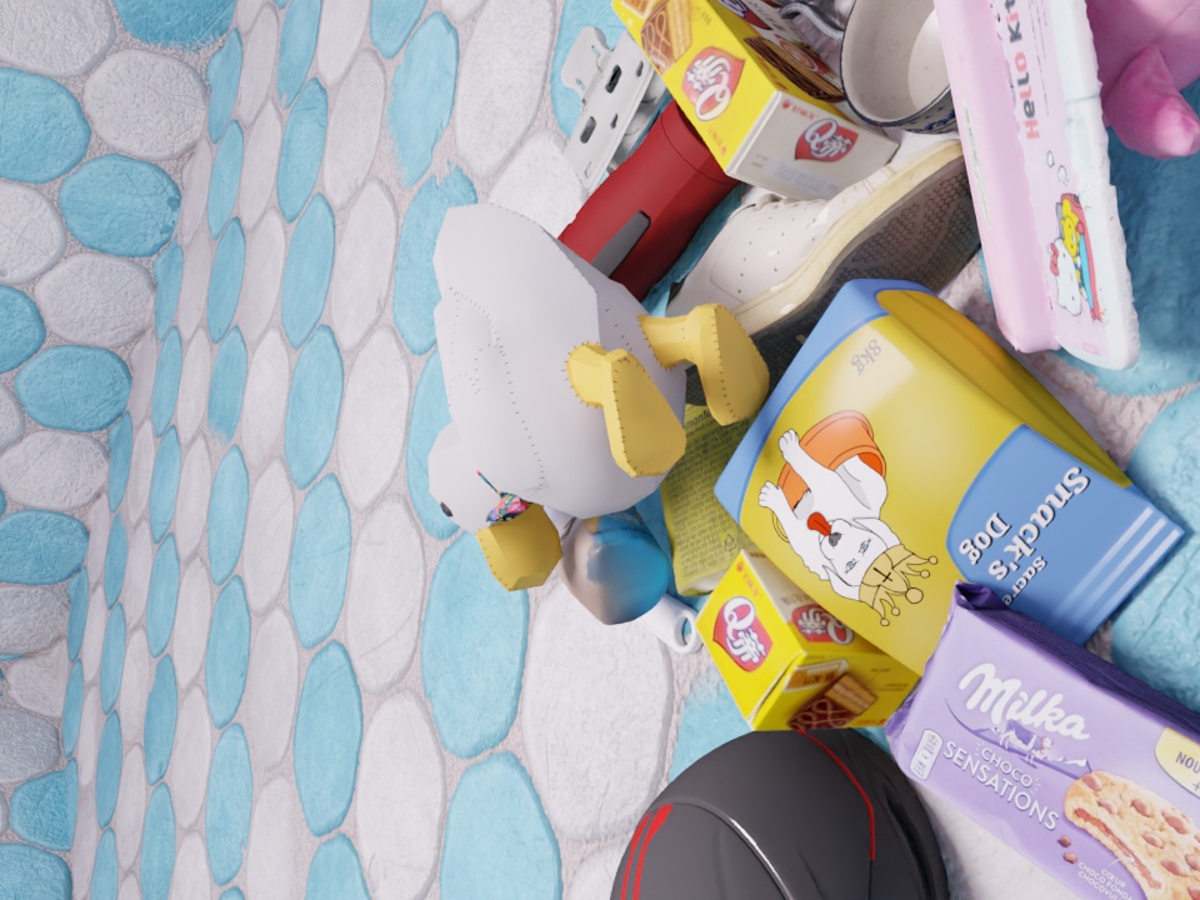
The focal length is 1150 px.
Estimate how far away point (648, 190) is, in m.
0.834
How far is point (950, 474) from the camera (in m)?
0.564
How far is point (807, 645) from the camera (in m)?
0.631
